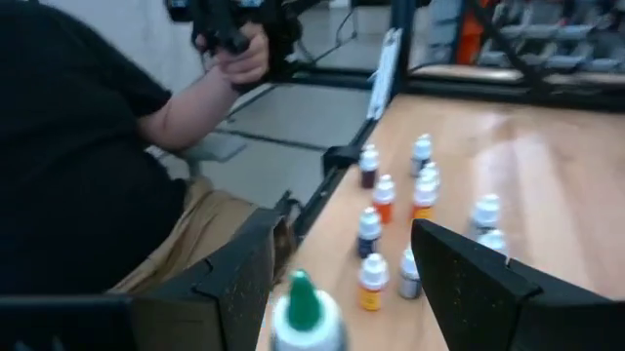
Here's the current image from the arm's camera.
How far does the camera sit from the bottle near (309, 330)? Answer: roughly 5 inches
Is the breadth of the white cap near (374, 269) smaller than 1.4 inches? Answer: yes
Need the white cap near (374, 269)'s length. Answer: roughly 1 inch
